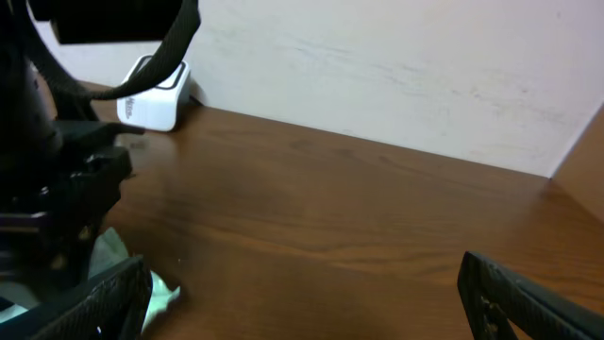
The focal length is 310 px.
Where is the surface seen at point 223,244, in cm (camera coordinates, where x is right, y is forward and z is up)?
(-7.9, 31.6, -7.8)

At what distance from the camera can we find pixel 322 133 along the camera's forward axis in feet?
1.979

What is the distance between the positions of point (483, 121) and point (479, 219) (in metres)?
0.236

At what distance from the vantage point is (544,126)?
59.4 cm

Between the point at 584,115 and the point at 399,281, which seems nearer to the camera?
the point at 399,281

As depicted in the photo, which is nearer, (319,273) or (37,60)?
(37,60)

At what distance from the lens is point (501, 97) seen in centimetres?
57.0

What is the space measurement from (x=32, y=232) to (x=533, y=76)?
0.709 m

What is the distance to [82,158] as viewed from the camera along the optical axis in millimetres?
156

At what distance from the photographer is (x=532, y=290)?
70 millimetres

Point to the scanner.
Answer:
(156,94)

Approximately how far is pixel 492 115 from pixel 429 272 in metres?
0.402

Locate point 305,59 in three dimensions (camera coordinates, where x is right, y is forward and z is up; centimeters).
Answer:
(1.1, 55.4, 19.8)

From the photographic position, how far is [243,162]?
45.8 centimetres

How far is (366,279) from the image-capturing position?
0.314m

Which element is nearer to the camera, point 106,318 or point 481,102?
point 106,318

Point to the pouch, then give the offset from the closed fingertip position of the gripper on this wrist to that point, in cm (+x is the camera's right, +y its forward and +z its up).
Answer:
[159, 289], offset (-11.3, 15.2, -6.3)

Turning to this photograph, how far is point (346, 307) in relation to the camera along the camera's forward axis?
28.1 cm

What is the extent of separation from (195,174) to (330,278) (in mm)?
223
